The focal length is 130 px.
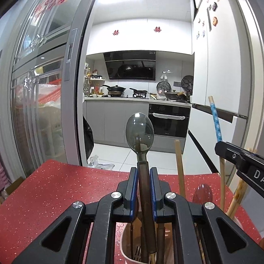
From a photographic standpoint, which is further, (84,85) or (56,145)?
(84,85)

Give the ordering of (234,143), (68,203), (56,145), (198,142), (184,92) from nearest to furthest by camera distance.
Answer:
(68,203) → (234,143) → (56,145) → (198,142) → (184,92)

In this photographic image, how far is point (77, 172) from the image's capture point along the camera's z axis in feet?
1.423

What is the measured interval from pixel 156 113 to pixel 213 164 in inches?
51.49

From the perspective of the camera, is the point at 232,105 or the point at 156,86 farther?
the point at 156,86

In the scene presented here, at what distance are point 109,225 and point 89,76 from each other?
249.7 centimetres

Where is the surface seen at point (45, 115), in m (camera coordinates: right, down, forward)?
(-0.468, -0.097, 0.556)

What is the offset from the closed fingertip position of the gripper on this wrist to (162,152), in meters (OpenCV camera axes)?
(0.464, 0.274, 1.778)

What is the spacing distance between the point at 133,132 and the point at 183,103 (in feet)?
5.566

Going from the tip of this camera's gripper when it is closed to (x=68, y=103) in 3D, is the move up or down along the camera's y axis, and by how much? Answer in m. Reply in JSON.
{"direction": "up", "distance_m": 0.149}

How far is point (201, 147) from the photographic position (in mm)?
769

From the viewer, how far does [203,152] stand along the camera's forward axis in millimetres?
724

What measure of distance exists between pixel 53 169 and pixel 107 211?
0.491 m

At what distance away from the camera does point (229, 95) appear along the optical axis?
0.426 metres

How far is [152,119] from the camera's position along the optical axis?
1808 mm

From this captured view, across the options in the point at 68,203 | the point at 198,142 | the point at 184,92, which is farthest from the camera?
the point at 184,92

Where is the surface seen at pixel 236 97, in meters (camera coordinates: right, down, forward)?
(0.422, -0.155, 0.372)

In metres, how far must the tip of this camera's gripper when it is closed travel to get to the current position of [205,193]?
0.095

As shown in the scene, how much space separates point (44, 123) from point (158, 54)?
1.906 metres

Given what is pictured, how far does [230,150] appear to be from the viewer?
0.340ft

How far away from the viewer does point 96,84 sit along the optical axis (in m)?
2.268

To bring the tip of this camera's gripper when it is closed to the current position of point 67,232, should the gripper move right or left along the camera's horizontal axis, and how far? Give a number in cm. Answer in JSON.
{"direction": "left", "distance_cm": 4.8}

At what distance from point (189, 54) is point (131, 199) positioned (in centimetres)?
204.6

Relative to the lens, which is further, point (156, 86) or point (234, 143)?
point (156, 86)

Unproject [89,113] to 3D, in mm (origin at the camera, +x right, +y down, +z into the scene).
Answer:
(-733, -325, 2033)

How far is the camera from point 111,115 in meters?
1.953

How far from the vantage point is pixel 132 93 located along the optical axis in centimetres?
205.5
